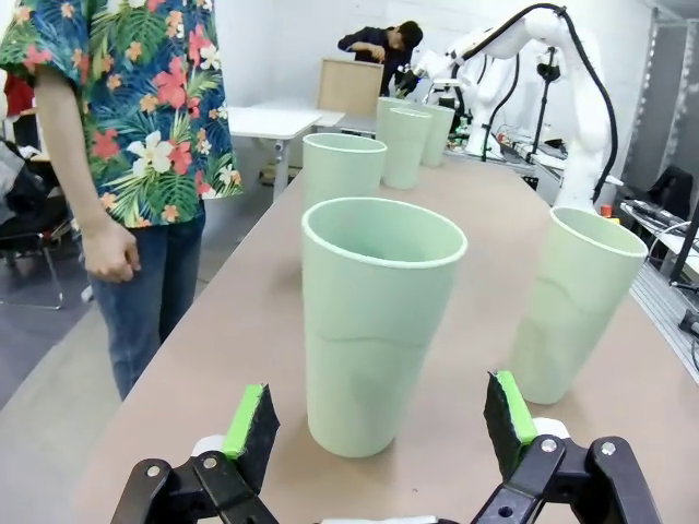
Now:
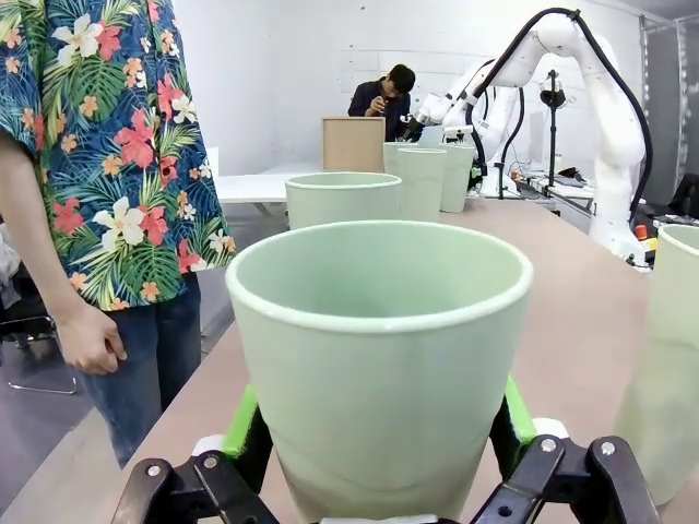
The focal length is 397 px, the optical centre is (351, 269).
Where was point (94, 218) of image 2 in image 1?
[128, 148]
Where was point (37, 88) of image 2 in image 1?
[86, 31]
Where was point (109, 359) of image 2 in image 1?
[127, 269]
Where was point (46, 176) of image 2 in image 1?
[87, 107]
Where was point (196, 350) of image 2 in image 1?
[194, 266]
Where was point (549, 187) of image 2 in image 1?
[532, 154]
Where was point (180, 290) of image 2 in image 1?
[197, 214]
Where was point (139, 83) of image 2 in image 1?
[178, 34]
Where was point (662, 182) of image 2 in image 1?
[646, 170]
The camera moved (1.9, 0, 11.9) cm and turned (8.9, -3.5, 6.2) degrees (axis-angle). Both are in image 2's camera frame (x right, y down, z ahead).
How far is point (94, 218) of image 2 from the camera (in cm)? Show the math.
In image 1: (128, 148)
Lens distortion: too large to triangulate
Depth by eye ≈ 47.5 cm
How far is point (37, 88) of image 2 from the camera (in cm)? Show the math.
In image 1: (86, 31)
Lens distortion: too large to triangulate
Depth by eye ≈ 36.6 cm
